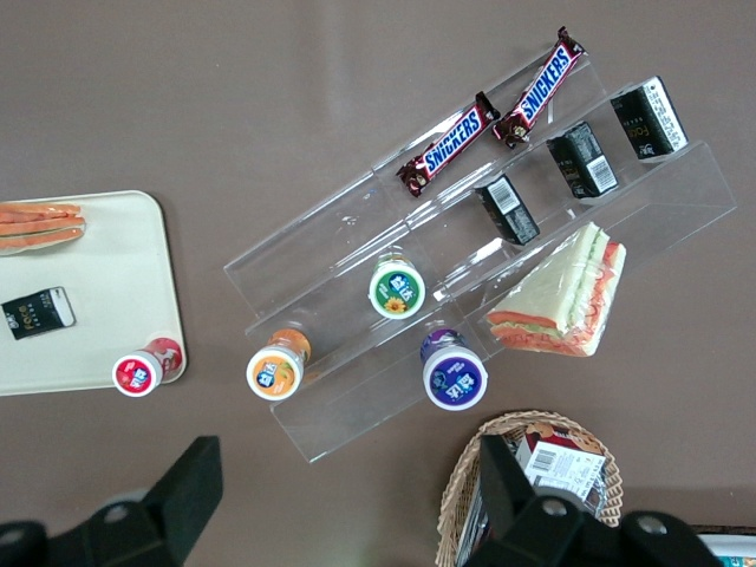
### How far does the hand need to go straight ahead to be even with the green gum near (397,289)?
295 millimetres

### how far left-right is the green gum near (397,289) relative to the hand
22 millimetres to the right

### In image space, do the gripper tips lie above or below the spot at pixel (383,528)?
above

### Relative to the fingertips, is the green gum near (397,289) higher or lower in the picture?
higher

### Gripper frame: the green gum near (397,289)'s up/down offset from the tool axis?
10 millimetres up

